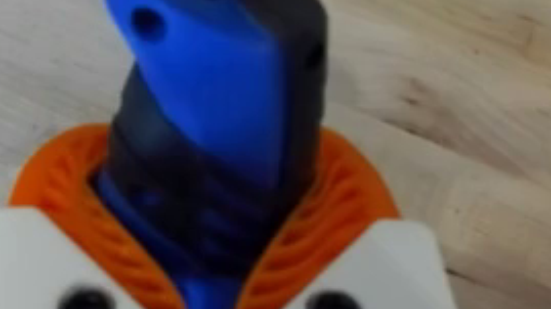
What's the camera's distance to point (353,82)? Looks like 39.3 cm.
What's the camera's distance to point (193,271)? Looks like 14.5 cm.
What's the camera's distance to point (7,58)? Looks like 37.6 cm.
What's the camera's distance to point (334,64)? Looks like 39.1 cm.
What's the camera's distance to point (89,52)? Looks like 38.0 cm.
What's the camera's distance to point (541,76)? Looks like 40.3 cm.
